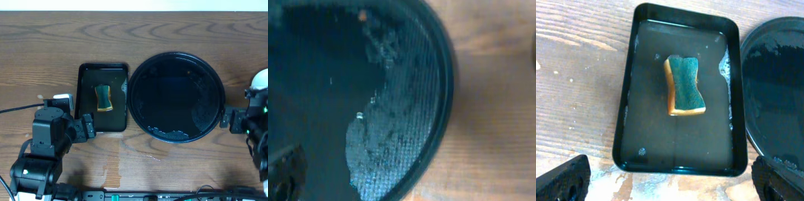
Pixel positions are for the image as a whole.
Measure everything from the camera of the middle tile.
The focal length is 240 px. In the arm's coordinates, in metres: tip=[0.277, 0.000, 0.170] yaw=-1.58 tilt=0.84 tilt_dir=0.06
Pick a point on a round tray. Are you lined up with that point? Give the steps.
Round tray: at (445, 94)
Going straight down, the gripper lands at: (433, 176)
Error right in the picture ≈ 0.015 m
Error up in the picture ≈ 0.089 m
Picture right, in the arm's axes = (cos(yaw), sin(yaw)) = (cos(-1.58), sin(-1.58)) = (-0.009, -1.000)
Picture up, in the arm's axes = (-sin(yaw), cos(yaw)) = (1.000, -0.009)
Move = error right · picture right + error up · picture up = 0.015 · (-0.009, -1.000) + 0.089 · (1.000, -0.009) = (0.089, -0.016) m
New position = tip + move = (0.277, 0.000) + (0.089, -0.016) = (0.366, -0.016) m
Length of the move = √(0.089² + (-0.016)²) = 0.090 m
Lined up (within 0.02 m)? 0.090 ≥ 0.02, so no
